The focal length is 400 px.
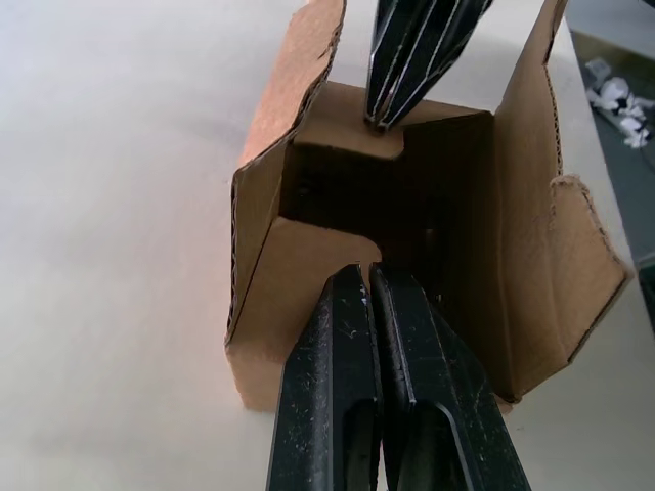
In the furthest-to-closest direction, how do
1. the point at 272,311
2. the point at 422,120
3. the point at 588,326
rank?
the point at 422,120 > the point at 272,311 > the point at 588,326

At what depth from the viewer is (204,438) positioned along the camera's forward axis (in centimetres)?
12.6

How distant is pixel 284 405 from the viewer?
0.191ft

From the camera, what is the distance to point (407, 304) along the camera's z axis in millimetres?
71

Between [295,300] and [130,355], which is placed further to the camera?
[130,355]

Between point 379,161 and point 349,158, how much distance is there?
1.0cm

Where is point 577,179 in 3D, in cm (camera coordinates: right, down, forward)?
(4.7, -1.2, 7.3)

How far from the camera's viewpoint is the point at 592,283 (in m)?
0.067

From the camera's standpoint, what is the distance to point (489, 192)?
0.119m

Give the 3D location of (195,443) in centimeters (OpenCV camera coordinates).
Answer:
(-4.0, 6.3, 12.5)

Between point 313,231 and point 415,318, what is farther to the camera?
point 313,231

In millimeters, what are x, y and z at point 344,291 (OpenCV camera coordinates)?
(4, 10, 80)

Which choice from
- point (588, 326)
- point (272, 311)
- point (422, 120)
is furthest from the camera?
point (422, 120)

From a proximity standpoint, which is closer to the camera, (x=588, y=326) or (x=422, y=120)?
(x=588, y=326)

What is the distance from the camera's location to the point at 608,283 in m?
0.063

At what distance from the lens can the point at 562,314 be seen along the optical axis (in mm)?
75

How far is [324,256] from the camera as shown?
4.09 inches

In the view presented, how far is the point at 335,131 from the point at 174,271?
0.081 m

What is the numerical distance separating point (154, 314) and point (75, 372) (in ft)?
0.097

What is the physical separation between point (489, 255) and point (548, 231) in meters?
0.028

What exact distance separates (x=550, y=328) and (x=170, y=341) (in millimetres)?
118

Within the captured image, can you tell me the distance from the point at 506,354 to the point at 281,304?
5.2 centimetres

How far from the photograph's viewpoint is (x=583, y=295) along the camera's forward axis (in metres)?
0.069
